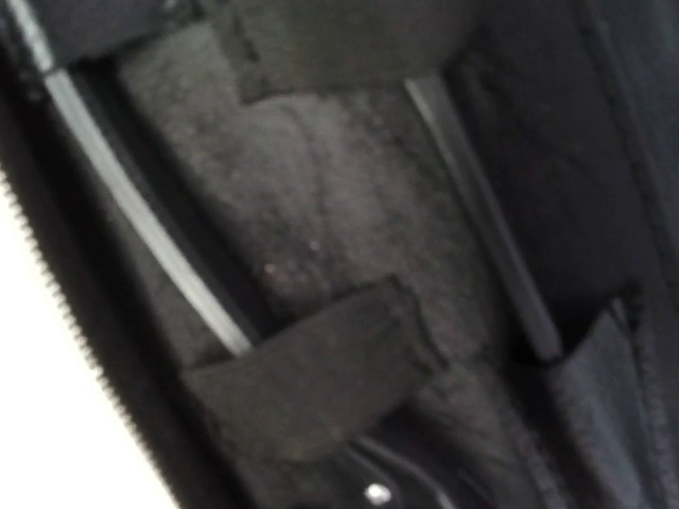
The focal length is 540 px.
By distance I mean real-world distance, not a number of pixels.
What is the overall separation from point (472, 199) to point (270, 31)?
3.9 cm

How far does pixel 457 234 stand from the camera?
0.083 metres

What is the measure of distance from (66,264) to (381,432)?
60 mm

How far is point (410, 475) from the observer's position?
0.293 ft

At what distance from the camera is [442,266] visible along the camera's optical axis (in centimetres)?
8.5

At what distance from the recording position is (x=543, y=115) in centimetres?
8.1

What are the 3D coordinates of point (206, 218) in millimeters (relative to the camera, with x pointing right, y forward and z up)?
(-20, 85, 6)

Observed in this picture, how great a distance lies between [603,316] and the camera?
87 mm

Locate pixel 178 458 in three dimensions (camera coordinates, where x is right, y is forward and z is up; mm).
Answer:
(-29, 95, -38)

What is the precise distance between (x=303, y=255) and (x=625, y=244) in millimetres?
56

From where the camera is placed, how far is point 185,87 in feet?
0.259

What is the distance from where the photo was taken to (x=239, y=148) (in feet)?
0.267

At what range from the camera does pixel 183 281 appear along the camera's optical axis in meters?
0.084

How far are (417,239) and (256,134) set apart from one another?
0.030 metres

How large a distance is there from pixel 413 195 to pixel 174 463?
65 millimetres

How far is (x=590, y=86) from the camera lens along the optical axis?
8.1 centimetres

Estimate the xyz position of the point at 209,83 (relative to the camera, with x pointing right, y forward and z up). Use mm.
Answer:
(-19, 79, 26)

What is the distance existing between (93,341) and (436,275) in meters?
0.059
